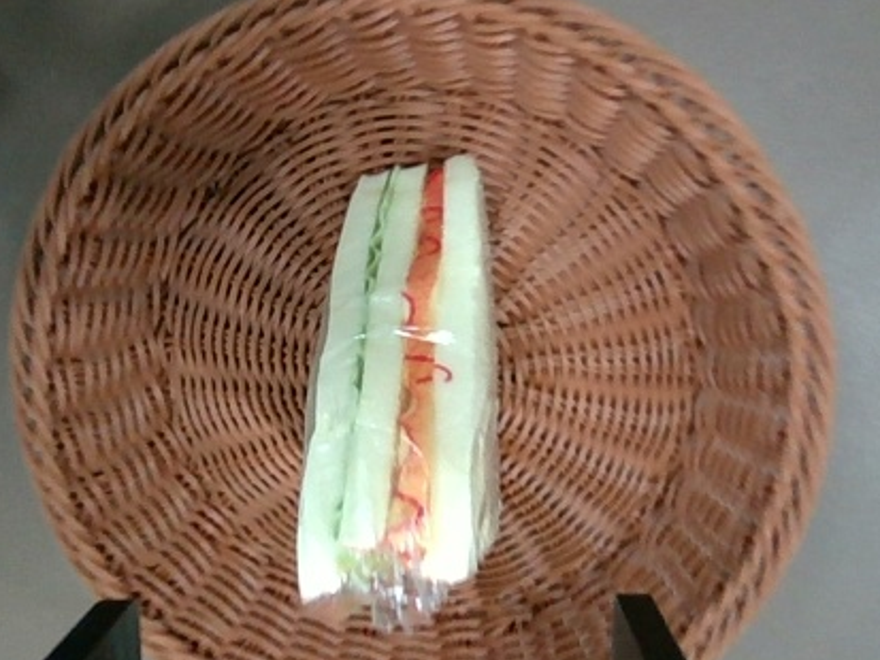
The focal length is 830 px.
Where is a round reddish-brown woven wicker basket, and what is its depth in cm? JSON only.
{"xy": [657, 207], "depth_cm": 31.5}
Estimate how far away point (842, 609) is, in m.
0.35
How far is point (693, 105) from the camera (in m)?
0.27
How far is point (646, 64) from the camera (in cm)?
26.6
